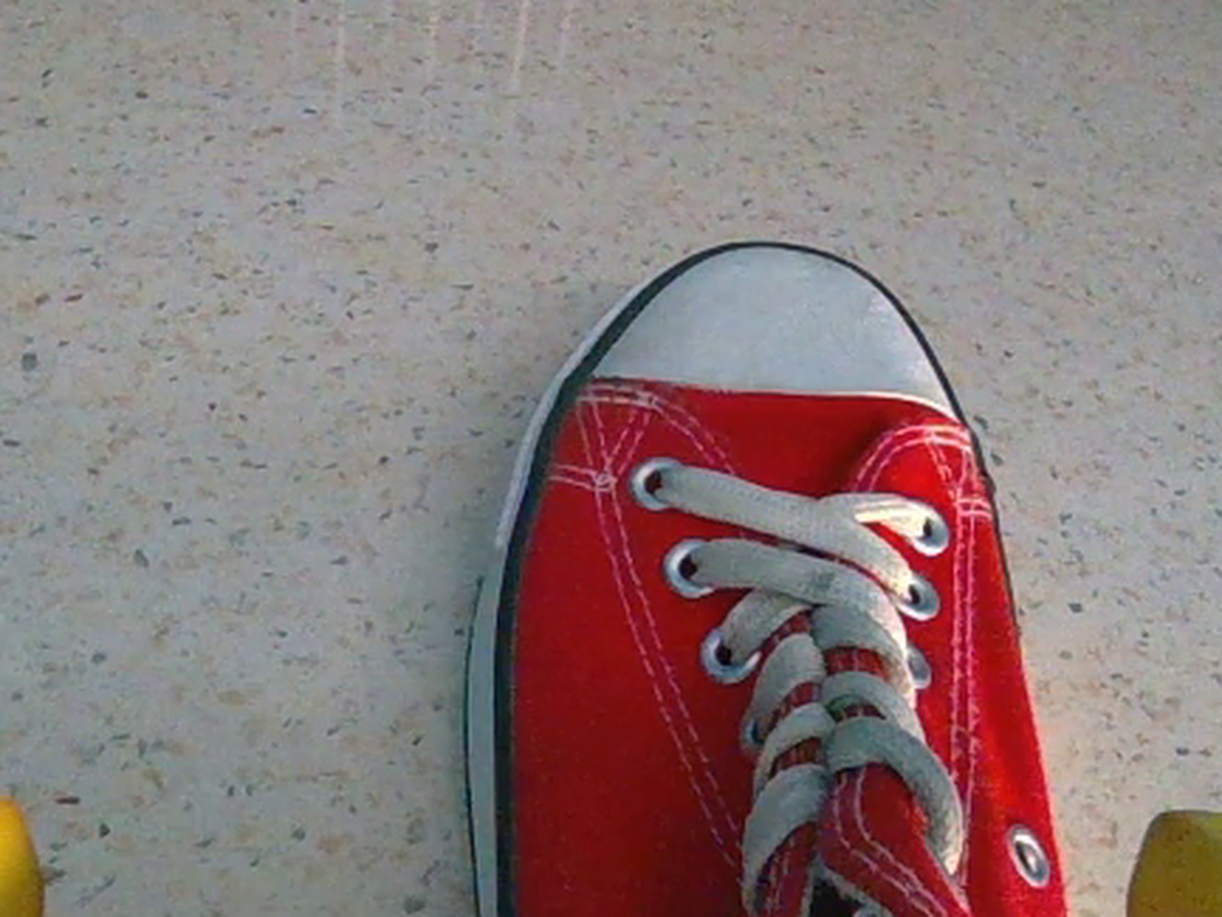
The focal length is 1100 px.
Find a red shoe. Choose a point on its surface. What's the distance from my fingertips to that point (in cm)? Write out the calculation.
Where the fingertips would meet: pixel (579, 870), depth ~ 9.3 cm
Red shoe: pixel (774, 890), depth ~ 11.7 cm
Ahead = object depth - fingertip depth = 11.7 - 9.3 = 2.4 cm
Right of the fingertips ~ 2.1 cm
Down from the fingertips ~ 1.1 cm
Straight-line distance = sqrt(ahead**2 + right**2 + down**2) = sqrt(2.4**2 + 2.1**2 + 1.1**2) = 3.4 cm
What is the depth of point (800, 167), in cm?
32.2
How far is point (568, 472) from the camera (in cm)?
18.5
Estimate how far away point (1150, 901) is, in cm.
9.1
